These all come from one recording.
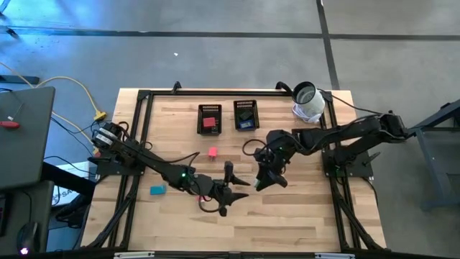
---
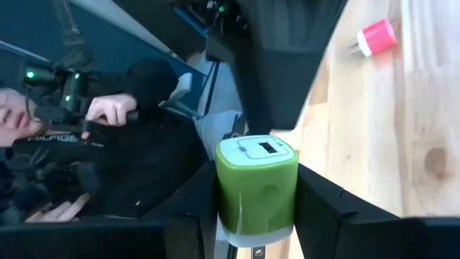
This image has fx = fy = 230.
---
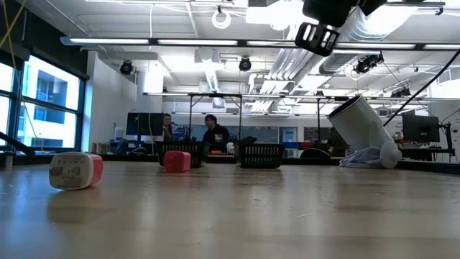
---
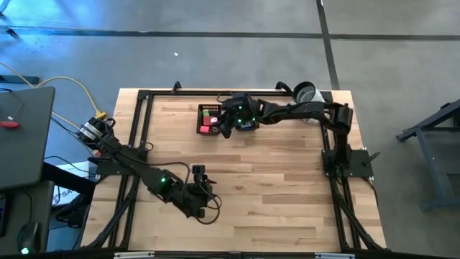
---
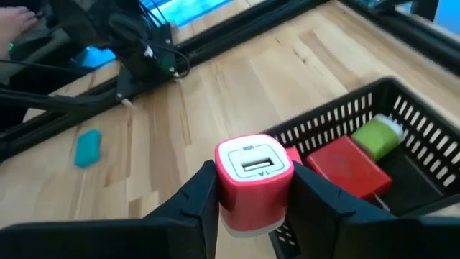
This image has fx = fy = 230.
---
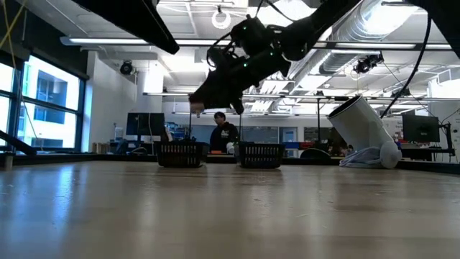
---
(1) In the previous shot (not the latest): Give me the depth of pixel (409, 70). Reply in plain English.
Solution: Estimated at 27.1 cm.
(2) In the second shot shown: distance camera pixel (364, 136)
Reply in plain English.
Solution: Approximately 28.4 cm.
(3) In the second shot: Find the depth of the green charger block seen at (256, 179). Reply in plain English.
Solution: 8.0 cm from the camera.
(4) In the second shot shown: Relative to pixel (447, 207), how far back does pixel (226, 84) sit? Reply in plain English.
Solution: Approximately 199.9 cm.
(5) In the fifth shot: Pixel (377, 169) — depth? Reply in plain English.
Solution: Roughly 19.1 cm from the viewpoint.
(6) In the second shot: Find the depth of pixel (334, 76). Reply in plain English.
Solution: That's 34.4 cm.
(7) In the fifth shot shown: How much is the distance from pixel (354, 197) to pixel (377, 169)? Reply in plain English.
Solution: Looks like 14.8 cm.
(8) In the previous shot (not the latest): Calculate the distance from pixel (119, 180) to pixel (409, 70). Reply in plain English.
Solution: The distance is about 40.2 cm.
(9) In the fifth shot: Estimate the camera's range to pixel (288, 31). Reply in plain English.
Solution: Close to 39.9 cm.
